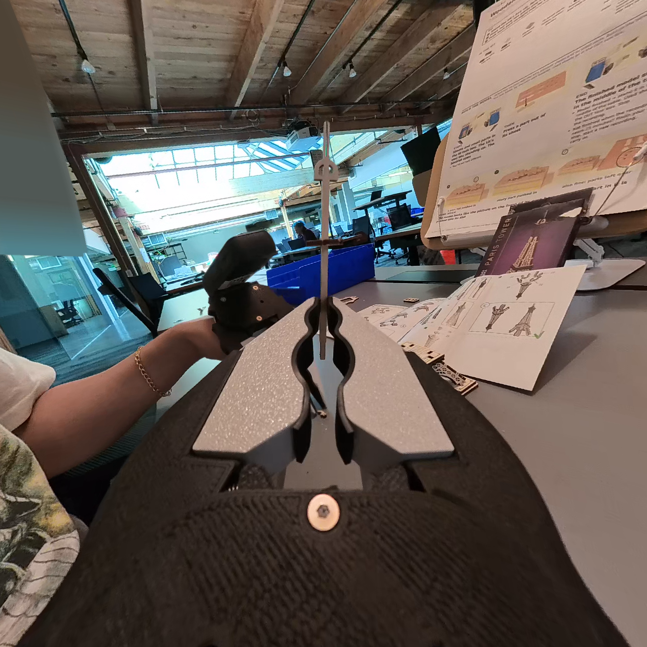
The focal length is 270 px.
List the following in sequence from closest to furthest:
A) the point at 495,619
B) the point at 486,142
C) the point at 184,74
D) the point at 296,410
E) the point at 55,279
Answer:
the point at 495,619, the point at 296,410, the point at 486,142, the point at 184,74, the point at 55,279

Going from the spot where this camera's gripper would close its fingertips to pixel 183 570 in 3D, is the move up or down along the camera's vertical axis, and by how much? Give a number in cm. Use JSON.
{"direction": "down", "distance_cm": 5.3}

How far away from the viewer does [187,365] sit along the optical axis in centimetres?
33.8

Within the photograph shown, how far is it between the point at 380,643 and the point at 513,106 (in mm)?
621

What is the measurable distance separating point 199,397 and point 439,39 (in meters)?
6.841

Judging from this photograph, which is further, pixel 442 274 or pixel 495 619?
pixel 442 274

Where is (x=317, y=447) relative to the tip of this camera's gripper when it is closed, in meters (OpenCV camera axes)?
(-0.005, 0.119, 0.077)

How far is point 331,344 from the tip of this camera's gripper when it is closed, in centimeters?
28.1

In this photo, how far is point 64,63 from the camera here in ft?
10.103

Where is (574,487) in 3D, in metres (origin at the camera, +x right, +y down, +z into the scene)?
(0.141, 0.092, 0.152)

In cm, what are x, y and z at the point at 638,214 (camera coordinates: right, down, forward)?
(35.0, -12.1, 30.1)

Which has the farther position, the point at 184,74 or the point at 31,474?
the point at 184,74

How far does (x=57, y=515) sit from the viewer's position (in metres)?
0.207

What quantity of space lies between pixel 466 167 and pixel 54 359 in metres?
5.726

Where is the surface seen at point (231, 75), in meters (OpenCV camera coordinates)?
(-1.368, -3.687, 4.043)

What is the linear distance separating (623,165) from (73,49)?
492.1 cm

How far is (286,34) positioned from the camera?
139.78 inches

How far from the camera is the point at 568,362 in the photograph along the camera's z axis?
0.252 meters

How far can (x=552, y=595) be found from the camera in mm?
41

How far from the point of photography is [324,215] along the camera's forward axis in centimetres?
13.6

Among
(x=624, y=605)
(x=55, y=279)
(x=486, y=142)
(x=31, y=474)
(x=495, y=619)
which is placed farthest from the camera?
(x=55, y=279)

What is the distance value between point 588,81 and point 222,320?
0.549 meters

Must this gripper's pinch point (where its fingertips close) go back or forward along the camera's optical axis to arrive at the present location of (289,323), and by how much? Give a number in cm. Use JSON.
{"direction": "back", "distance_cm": 4.4}

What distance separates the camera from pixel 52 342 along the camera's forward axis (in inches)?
172.86

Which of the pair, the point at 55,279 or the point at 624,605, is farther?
the point at 55,279

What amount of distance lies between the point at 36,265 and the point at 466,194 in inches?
252.79

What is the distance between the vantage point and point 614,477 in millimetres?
152
